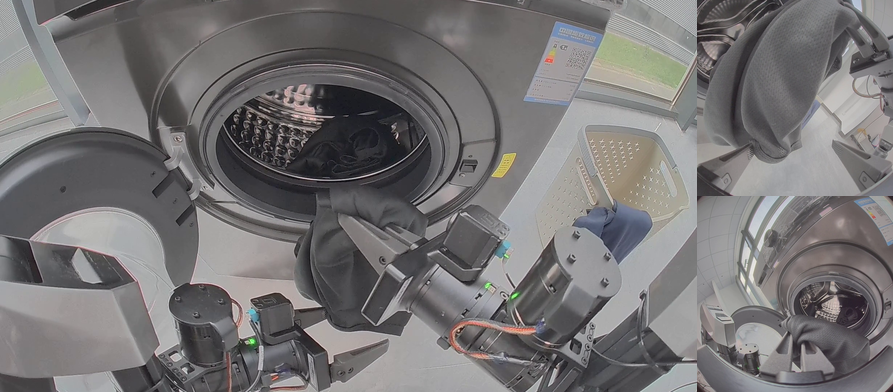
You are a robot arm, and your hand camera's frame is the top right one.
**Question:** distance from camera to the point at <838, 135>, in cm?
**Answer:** 140.6

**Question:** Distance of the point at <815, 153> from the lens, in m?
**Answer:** 0.649

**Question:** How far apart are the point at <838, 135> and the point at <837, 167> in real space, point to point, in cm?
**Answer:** 88.7

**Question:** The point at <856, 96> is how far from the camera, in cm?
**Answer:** 189.4

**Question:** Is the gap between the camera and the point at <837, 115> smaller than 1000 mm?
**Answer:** No

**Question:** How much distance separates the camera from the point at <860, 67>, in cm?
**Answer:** 9.2

